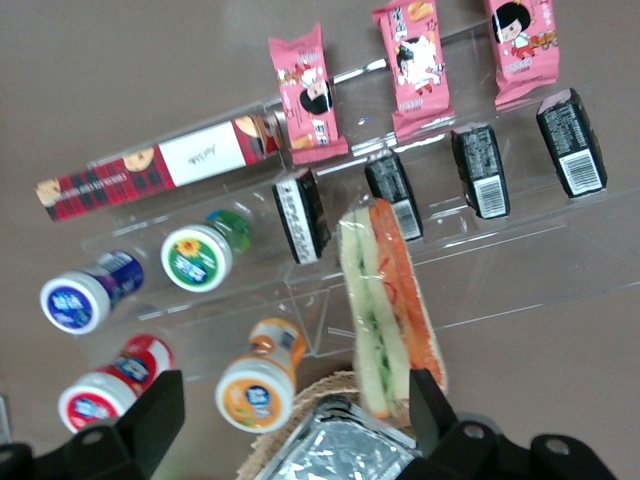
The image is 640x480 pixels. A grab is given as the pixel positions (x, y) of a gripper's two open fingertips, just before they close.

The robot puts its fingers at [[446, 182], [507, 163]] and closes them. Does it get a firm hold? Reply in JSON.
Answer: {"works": true}

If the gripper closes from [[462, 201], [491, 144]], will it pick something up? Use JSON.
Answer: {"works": false, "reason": "finger_hits_object"}

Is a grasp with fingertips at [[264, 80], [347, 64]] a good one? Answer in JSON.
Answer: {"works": true}

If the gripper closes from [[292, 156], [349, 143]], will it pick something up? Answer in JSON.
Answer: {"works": false, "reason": "off_balance"}

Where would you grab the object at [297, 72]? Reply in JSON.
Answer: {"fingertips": [[269, 75], [343, 91]]}

